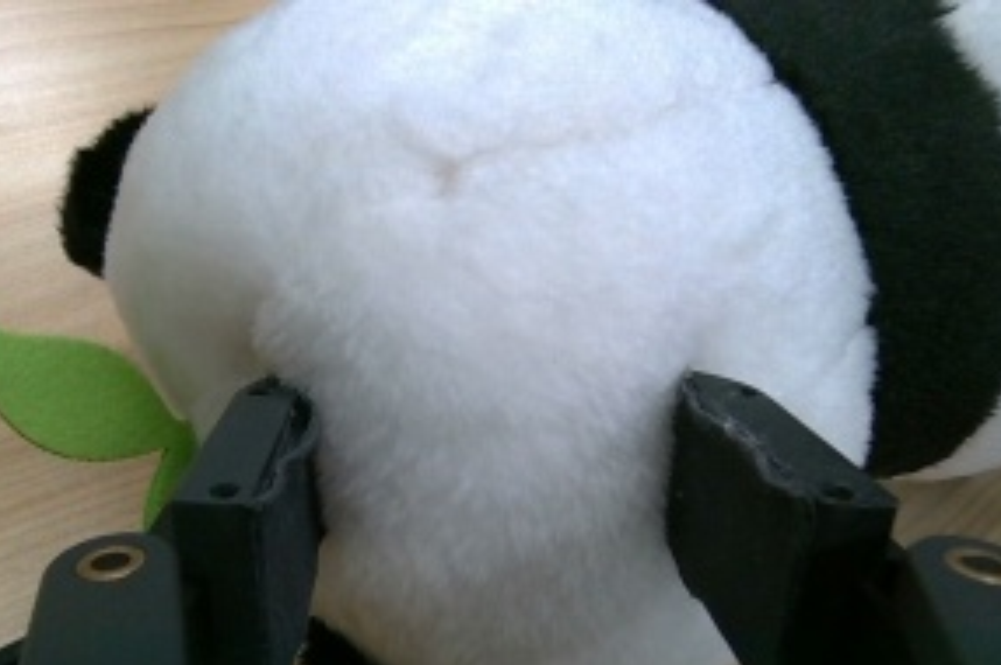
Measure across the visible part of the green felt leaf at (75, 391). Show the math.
Physical size: about 2.9 cm
Opposite edges: (36, 446), (108, 347)
Size in the image = sqrt((108 - 36)^2 + (446 - 347)^2) = 122 px
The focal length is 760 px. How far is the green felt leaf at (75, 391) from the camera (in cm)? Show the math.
Distance = focal length * physical size / size in the image = 760 * 2.9 / 122 = 18.1 cm
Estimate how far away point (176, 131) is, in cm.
10.3
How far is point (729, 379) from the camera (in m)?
0.093
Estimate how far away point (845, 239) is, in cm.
10.1
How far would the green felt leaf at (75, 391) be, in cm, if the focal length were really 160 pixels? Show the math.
Distance = focal length * physical size / size in the image = 160 * 2.9 / 122 = 3.8 cm
